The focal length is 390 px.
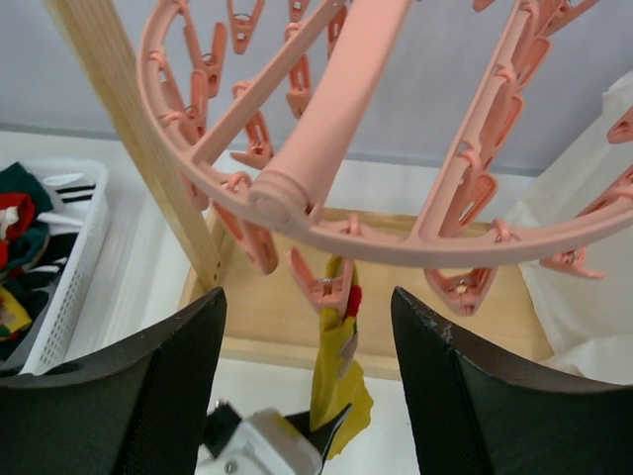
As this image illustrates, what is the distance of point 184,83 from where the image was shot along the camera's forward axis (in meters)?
0.663

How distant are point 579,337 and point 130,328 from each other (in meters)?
0.611

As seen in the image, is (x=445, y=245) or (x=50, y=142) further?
(x=50, y=142)

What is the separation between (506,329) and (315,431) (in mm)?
379

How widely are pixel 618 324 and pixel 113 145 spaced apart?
84.5cm

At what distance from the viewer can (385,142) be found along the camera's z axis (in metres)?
0.716

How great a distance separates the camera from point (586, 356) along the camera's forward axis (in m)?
0.447

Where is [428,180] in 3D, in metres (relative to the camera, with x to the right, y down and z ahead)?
(0.203, -0.109, 0.698)

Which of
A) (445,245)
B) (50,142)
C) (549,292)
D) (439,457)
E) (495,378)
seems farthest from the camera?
(50,142)

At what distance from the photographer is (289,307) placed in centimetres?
56.6

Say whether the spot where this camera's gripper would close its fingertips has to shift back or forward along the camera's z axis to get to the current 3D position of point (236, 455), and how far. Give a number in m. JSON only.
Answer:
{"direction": "forward", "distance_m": 0.032}

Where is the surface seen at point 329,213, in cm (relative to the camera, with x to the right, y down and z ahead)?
(2.1, -4.2, 59.9)

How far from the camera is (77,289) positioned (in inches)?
21.04

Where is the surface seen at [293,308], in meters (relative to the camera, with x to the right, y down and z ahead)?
(-0.034, 0.098, 0.566)

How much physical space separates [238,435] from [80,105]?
77.5 cm

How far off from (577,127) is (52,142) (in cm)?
96.3

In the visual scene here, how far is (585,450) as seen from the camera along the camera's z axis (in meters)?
0.048

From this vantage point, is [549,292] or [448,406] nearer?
[448,406]

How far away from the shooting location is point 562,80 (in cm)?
57.3

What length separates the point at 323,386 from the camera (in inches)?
10.05

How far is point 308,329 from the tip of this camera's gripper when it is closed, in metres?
0.413

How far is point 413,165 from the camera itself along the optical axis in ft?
2.358

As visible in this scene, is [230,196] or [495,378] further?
[230,196]

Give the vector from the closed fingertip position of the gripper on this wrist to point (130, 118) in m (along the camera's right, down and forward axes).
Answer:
(-0.145, -0.118, 0.157)

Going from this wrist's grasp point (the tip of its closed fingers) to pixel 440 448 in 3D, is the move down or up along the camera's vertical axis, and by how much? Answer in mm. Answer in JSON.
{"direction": "down", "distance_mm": 29}

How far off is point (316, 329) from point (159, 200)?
27.8cm

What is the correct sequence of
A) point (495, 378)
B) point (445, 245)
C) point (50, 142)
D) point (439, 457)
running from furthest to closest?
point (50, 142)
point (445, 245)
point (439, 457)
point (495, 378)
